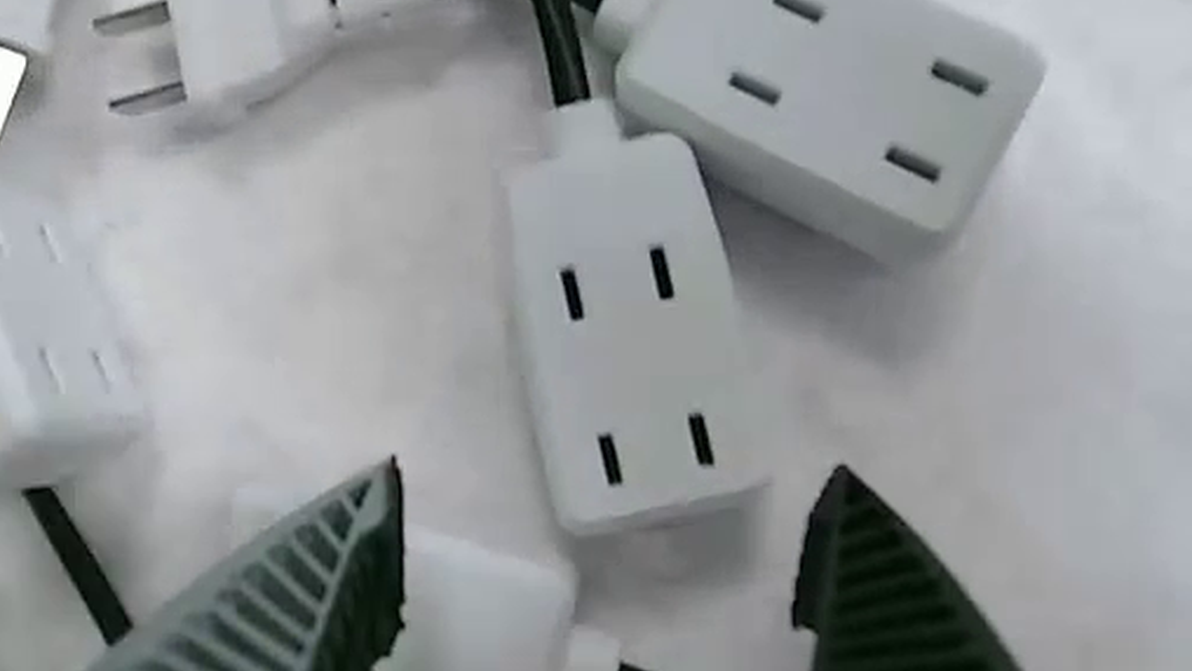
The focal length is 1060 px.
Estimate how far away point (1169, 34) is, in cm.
13.2
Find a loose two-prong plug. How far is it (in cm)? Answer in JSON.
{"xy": [217, 45], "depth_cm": 14.4}
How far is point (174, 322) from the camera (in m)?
0.148
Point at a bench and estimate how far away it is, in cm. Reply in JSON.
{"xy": [1026, 444], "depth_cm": 13.7}
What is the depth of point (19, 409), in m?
0.135
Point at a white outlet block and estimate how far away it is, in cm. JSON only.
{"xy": [627, 327], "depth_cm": 13.7}
